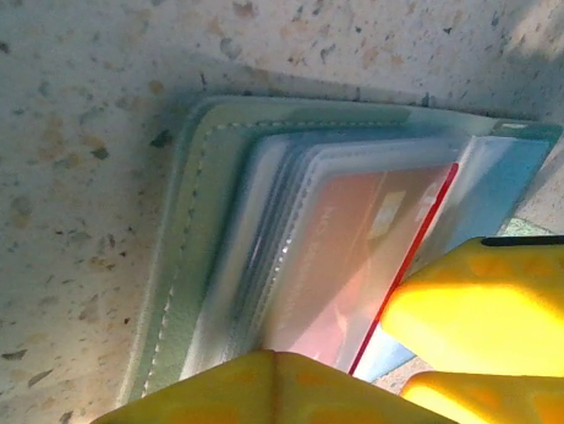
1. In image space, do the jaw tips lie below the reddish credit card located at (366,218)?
Yes.
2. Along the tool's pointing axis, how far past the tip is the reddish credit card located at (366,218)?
0.5 in.
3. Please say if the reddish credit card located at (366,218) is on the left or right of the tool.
Right.
